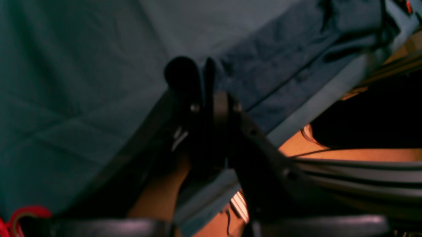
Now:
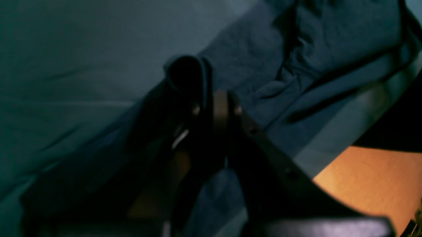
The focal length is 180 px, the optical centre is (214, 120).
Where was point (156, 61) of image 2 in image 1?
[257, 16]
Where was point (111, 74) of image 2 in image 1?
[237, 18]
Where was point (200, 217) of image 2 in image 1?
[282, 102]
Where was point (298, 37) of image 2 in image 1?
[329, 14]
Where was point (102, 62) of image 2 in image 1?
[232, 11]
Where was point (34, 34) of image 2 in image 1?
out of view
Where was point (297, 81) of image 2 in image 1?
[330, 36]
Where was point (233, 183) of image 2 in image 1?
[298, 86]
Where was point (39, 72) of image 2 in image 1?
[204, 10]
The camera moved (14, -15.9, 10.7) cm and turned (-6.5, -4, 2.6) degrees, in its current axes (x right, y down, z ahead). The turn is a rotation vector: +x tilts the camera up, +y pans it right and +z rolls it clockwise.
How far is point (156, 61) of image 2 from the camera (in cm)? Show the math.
In image 1: (257, 16)
Lens distortion: small
Corrected for the turn = (257, 16) rotated by (6.5, 4, -2.6) degrees = (269, -18)
Disparity in x = 269 − 156 = 113 px
Pixels from centre = 269 − 214 = 55 px
Depth = (focal length × move right − pixels from centre × move ahead) ÷ disparity = (180 × 14 − 55 × 10.7) ÷ 113 = (2520 − 588.5) ÷ 113 = 1931.5 ÷ 113 = 17.1 cm
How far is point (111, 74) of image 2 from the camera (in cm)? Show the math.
In image 1: (237, 18)
Lens distortion: small
Corrected for the turn = (237, 18) rotated by (6.5, 4, -2.6) degrees = (247, -14)
Disparity in x = 247 − 111 = 136 px
Pixels from centre = 247 − 214 = 33 px
Depth = (focal length × move right − pixels from centre × move ahead) ÷ disparity = (180 × 14 − 33 × 10.7) ÷ 136 = (2520 − 353.1) ÷ 136 = 2166.9 ÷ 136 = 15.9 cm
